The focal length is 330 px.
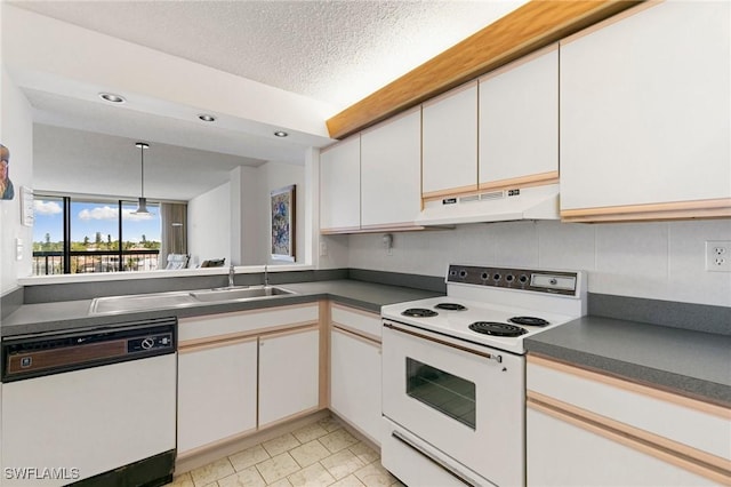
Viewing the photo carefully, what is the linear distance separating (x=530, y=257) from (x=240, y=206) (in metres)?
4.33

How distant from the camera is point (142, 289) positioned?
206 cm

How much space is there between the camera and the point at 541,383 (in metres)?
1.12

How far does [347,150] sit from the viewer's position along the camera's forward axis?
2.52 meters

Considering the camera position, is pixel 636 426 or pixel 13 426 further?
pixel 13 426

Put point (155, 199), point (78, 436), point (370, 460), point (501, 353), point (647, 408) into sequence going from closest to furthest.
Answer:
point (647, 408), point (501, 353), point (78, 436), point (370, 460), point (155, 199)

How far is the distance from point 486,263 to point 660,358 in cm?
102

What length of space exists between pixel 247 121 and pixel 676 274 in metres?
2.39

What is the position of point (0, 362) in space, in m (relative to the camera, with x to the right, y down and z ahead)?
(-1.44, 0.47, 1.30)

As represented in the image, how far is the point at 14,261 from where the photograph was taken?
1619 millimetres

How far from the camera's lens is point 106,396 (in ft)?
4.94

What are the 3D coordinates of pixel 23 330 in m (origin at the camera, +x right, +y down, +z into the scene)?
(-1.39, 0.35, 1.33)

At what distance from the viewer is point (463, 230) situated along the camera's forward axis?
207cm

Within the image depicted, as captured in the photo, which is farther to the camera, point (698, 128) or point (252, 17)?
point (252, 17)

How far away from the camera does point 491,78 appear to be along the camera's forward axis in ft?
5.15

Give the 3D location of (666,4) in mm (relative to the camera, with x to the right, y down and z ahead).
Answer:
(974, -774, 1062)

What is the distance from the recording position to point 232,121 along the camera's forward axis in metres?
2.19

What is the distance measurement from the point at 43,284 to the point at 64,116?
3.94 feet

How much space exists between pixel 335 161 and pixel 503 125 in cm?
144

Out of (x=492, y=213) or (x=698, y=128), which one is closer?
(x=698, y=128)

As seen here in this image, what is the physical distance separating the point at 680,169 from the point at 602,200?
226 mm

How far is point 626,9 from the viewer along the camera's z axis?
3.78ft

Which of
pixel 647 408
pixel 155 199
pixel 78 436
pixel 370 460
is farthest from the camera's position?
pixel 155 199
